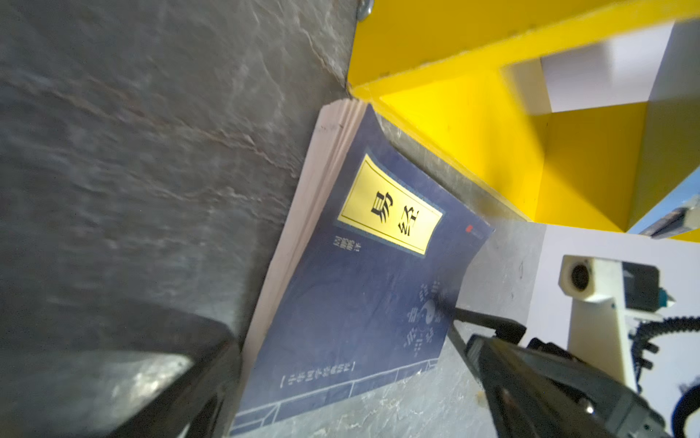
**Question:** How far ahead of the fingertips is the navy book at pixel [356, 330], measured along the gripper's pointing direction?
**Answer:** 3.3cm

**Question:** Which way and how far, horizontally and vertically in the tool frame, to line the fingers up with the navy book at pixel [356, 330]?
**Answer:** 0.2cm to the right and 2.6cm down

